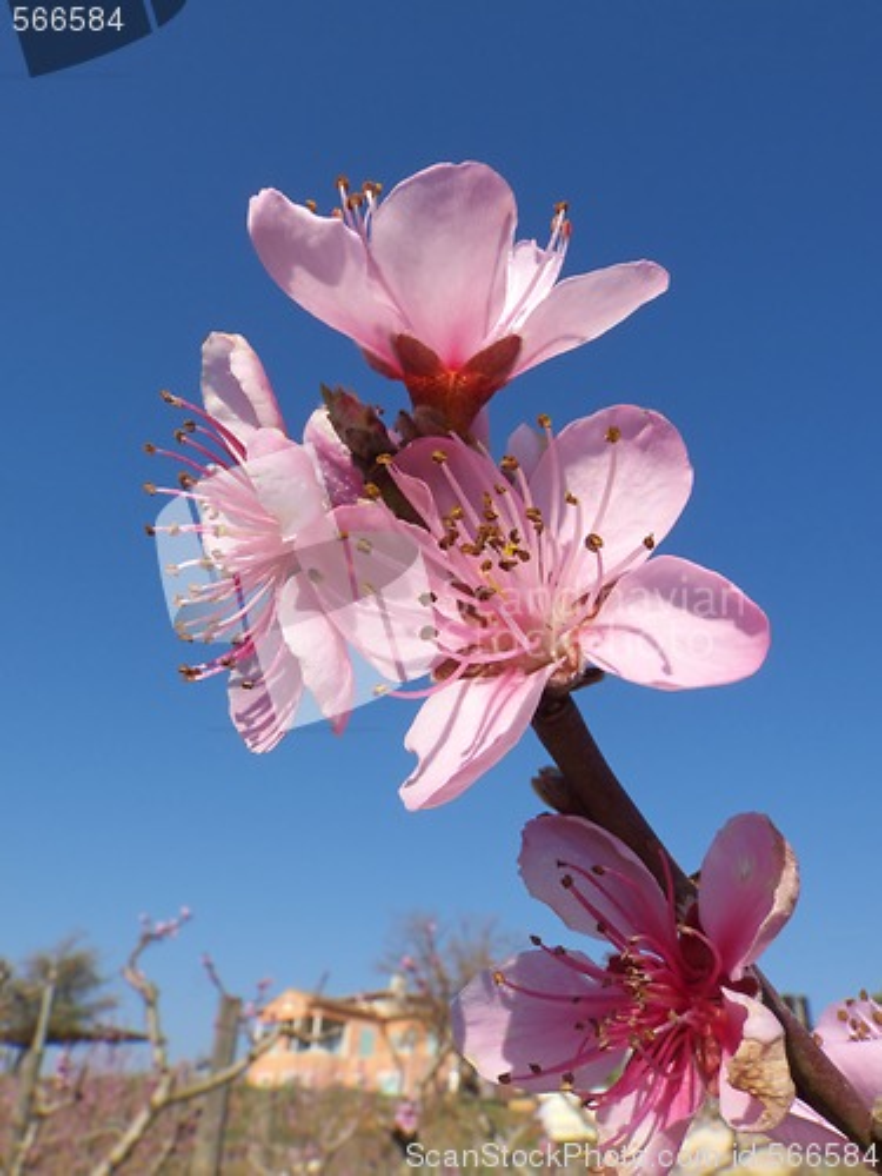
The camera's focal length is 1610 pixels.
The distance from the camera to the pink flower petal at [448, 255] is 5.6 inches.
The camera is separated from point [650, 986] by 5.6 inches.
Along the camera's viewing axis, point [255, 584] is 6.3 inches out.
